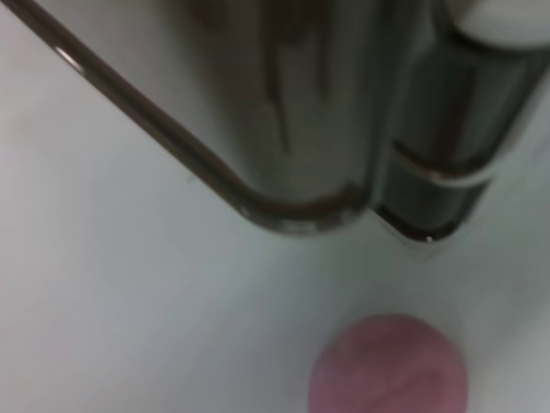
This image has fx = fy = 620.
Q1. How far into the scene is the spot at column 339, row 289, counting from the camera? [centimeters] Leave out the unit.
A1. 32.1

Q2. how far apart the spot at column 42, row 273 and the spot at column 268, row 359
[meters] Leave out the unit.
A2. 0.131

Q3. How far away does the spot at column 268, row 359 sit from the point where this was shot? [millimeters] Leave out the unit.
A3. 317

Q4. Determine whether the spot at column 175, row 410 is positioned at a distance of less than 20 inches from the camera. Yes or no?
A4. Yes.

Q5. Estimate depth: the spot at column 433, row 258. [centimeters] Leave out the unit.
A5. 32.0

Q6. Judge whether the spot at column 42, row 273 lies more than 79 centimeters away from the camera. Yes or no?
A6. No.

